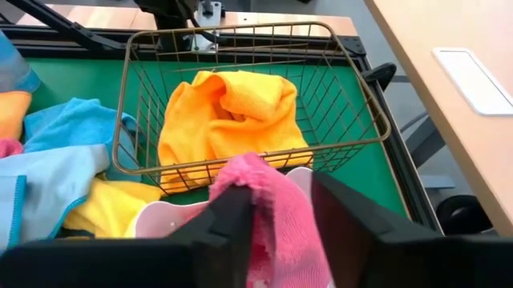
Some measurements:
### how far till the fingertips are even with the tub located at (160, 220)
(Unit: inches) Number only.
5.1

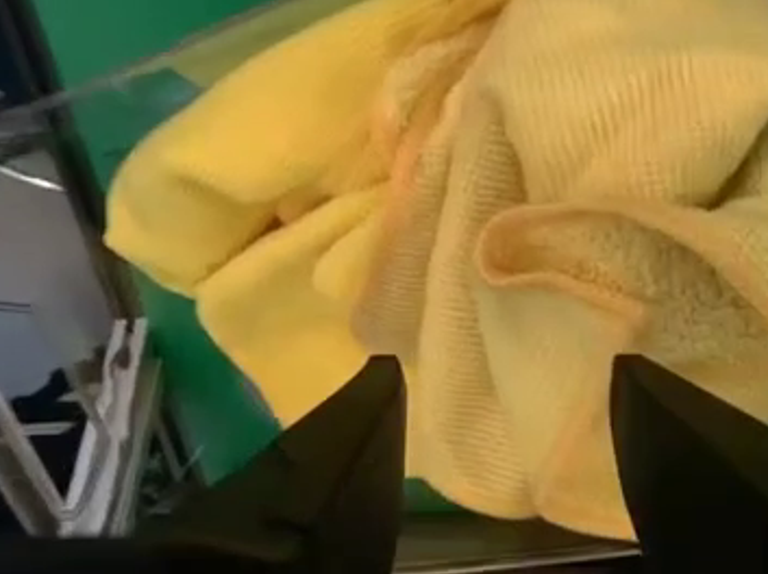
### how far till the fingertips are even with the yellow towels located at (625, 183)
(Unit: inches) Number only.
1.3

